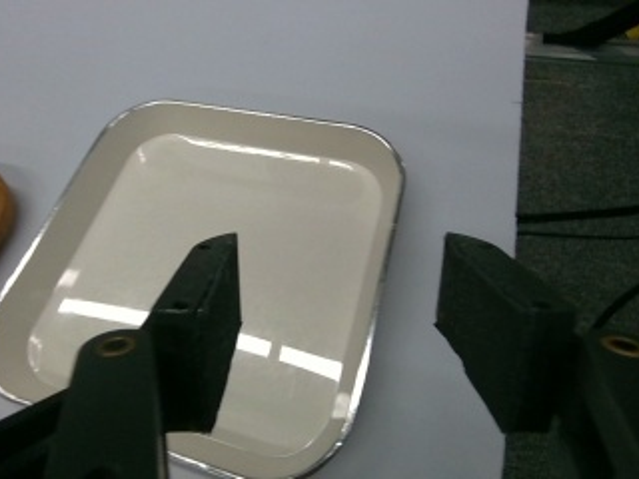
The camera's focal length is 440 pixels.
Point [294, 406] nearer to the lens than point [16, 238]?
Answer: yes
Looking at this photo, is point [258, 256] or point [394, 456] farther from where the picture was taken?
Answer: point [258, 256]
Identify the one closer to the camera: the white dish at [278, 252] or point [300, 82].
Answer: the white dish at [278, 252]
Which has more distance from the camera: point [190, 184] or point [426, 312]?
Answer: point [190, 184]
How far would I have to move to get from point [300, 82] to the white dish at [278, 252] in a straight line?
Answer: 103 millimeters
